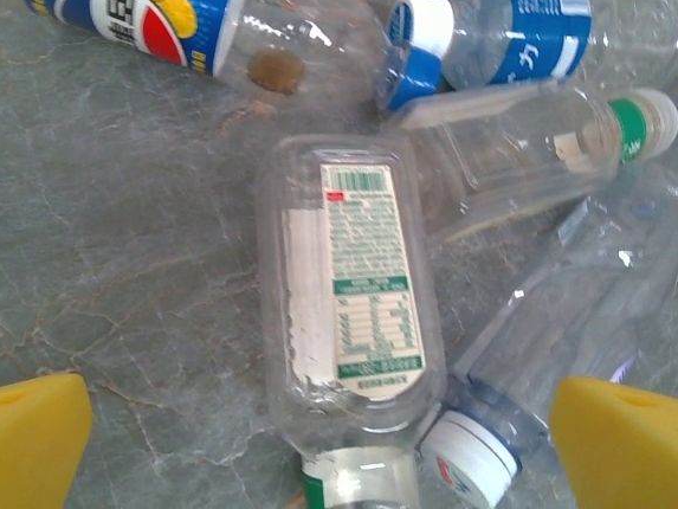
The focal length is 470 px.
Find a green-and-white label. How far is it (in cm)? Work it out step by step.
Pixel: (379, 340)
Edge pixels: (365, 165), (382, 397)
Size in the image = sqrt((382 - 365)^2 + (397 - 165)^2) = 233 px
True size ≈ 7.7 cm
Depth = focal length * true size / size in the image = 470 * 7.7 / 233 = 15.5 cm
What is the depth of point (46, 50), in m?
0.21
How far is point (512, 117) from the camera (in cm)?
20.0
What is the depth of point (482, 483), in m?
0.16
